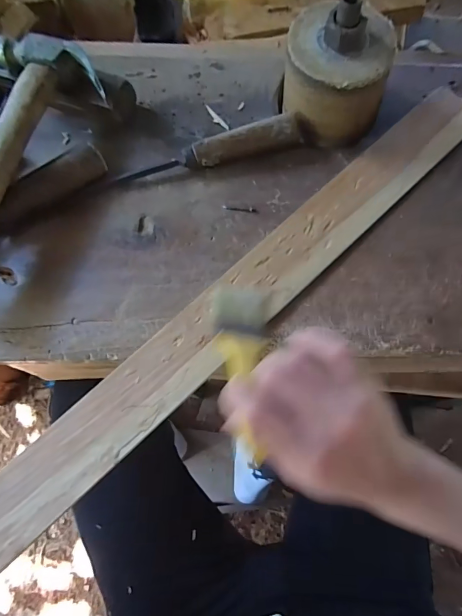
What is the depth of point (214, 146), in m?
0.366
